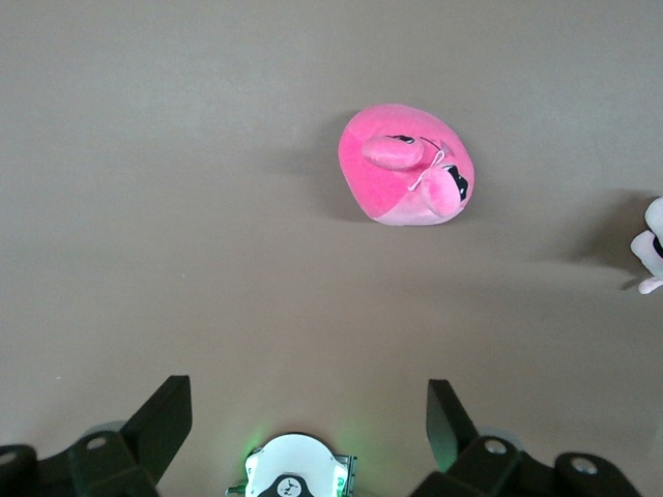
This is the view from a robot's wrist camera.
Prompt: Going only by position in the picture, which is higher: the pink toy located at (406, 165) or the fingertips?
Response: the pink toy located at (406, 165)

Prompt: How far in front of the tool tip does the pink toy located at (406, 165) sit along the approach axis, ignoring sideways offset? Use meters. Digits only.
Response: 0.248

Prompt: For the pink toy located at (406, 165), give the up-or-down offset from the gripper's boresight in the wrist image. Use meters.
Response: 0.128 up

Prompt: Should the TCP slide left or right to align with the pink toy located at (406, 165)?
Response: right

